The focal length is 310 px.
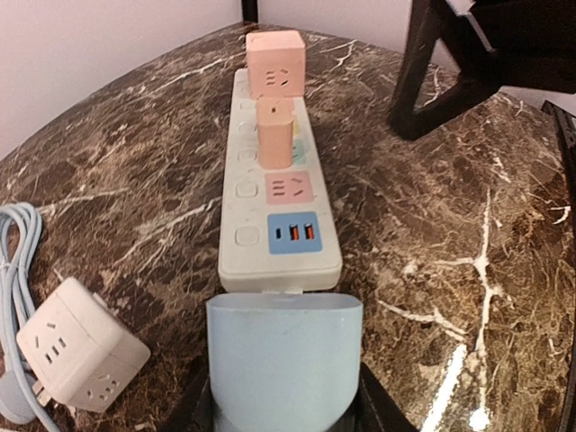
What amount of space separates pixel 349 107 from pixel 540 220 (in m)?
0.26

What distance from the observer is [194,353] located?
181 mm

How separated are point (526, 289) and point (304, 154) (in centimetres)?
22.4

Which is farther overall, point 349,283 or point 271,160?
point 271,160

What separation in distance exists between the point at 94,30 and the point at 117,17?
52mm

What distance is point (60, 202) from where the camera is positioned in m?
0.27

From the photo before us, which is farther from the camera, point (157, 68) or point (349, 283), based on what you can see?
point (157, 68)

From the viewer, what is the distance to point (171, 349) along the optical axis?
18.2 cm

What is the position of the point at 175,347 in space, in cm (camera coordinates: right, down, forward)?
(-6.9, 8.6, 18.3)

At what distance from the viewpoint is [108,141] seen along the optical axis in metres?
0.33

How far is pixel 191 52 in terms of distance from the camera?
50.8cm

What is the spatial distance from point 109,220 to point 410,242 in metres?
0.26

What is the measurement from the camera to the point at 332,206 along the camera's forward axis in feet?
0.84

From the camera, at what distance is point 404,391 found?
0.524 feet

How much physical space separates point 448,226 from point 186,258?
219 mm

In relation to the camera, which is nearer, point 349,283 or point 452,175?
point 349,283

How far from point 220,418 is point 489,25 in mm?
197

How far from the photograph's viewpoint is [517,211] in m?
0.25

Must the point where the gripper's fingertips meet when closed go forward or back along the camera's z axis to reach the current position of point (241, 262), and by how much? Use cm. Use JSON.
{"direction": "forward", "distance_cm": 9.7}

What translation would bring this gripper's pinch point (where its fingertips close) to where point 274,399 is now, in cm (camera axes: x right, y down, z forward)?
(-0.4, -0.9, -2.4)

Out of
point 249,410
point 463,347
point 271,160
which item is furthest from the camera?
point 271,160

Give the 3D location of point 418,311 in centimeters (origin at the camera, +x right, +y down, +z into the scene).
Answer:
(9.6, 6.6, 19.4)

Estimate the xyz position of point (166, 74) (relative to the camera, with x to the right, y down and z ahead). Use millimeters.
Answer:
(-186, -234, 447)

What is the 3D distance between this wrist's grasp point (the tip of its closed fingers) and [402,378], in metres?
0.12

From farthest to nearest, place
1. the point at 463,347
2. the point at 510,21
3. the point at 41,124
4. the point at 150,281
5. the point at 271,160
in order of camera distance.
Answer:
1. the point at 41,124
2. the point at 271,160
3. the point at 150,281
4. the point at 463,347
5. the point at 510,21

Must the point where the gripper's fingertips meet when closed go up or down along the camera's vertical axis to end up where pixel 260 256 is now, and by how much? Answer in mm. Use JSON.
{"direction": "up", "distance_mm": 30}

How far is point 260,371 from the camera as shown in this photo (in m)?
0.07
